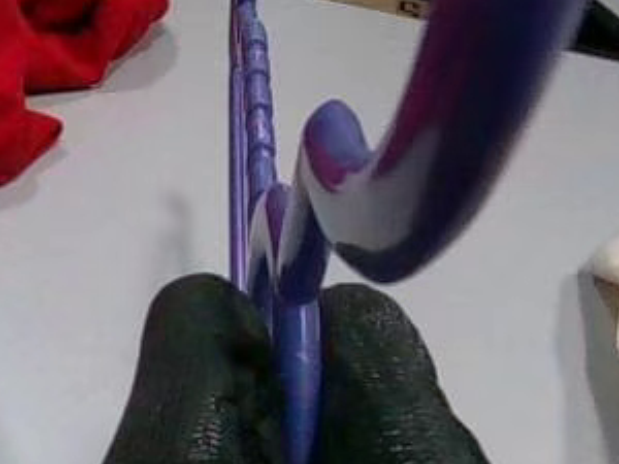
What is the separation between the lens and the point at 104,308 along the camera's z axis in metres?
0.284

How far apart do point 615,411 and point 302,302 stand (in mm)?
252

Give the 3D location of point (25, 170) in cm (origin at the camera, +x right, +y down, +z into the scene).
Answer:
(-12.4, -2.7, 35.8)

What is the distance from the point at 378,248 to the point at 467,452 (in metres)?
0.020

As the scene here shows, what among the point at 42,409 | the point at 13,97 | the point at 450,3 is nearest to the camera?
the point at 450,3

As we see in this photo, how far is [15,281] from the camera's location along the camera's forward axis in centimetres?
28.4

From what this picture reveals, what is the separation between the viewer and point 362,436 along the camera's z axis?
68mm

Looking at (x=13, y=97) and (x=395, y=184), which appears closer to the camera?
(x=395, y=184)

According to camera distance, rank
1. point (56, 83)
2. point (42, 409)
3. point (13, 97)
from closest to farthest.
point (42, 409) → point (13, 97) → point (56, 83)

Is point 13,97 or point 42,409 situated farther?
point 13,97

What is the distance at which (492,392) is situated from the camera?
0.968ft

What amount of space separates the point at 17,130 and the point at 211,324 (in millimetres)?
293

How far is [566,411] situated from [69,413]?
166mm

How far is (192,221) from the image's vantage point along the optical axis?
0.352 metres

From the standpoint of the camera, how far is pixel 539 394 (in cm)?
30.1

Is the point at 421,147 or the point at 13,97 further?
the point at 13,97

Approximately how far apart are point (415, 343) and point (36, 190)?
292 millimetres

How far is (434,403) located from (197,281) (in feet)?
0.089

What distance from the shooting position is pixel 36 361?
0.824ft

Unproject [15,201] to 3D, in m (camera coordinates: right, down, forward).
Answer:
(-0.120, -0.013, 0.333)

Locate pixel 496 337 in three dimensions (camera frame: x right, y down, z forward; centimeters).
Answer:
(6.9, 4.0, 32.8)

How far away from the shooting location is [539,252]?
0.401 metres

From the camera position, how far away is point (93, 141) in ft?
1.314
